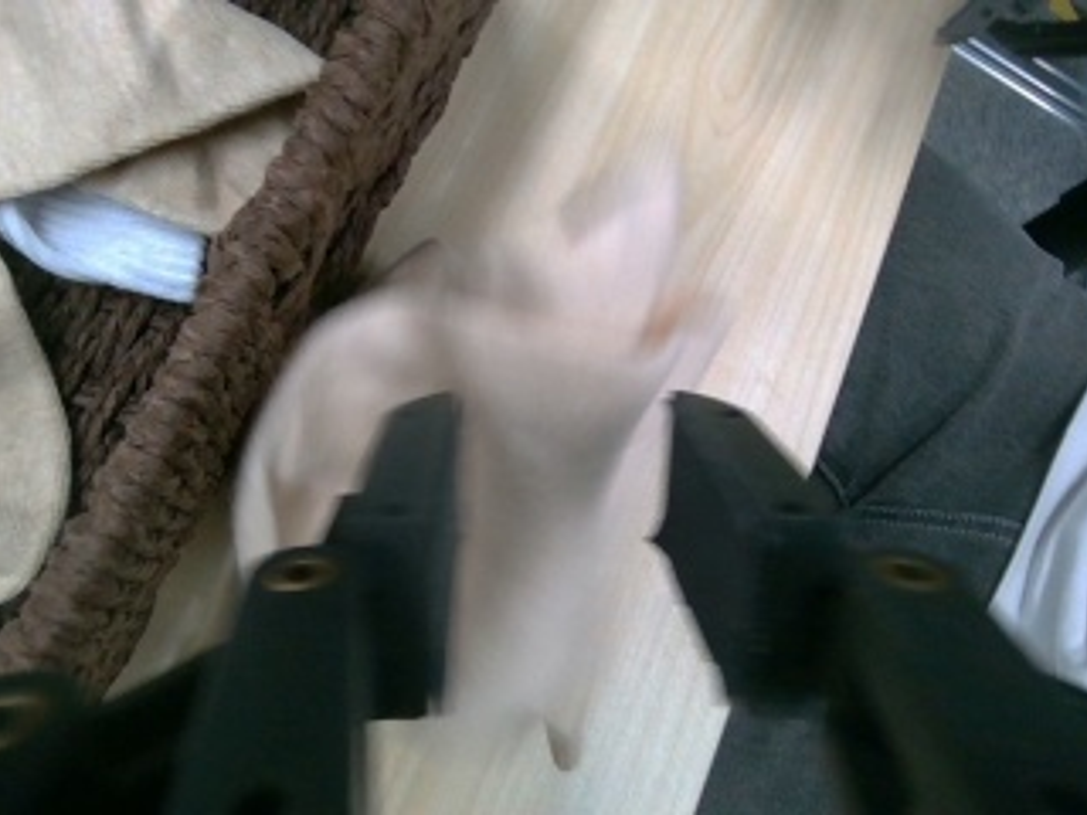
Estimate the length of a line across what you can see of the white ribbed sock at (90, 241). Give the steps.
Actual size ~ 2.0 cm
Edge pixels: (77, 279), (106, 199)
Size in pixels = sqrt((106 - 77)**2 + (279 - 199)**2) = 85 px
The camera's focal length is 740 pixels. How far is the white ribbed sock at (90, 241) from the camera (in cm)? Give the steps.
Distance = focal length * actual size / size in pixels = 740 * 2.0 / 85 = 17.4 cm
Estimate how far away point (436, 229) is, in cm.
20.9
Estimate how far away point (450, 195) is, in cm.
21.1
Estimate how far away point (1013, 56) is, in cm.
109.3
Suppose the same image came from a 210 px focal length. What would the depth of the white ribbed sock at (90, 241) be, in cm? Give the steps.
Distance = focal length * actual size / size in pixels = 210 * 2.0 / 85 = 4.9 cm
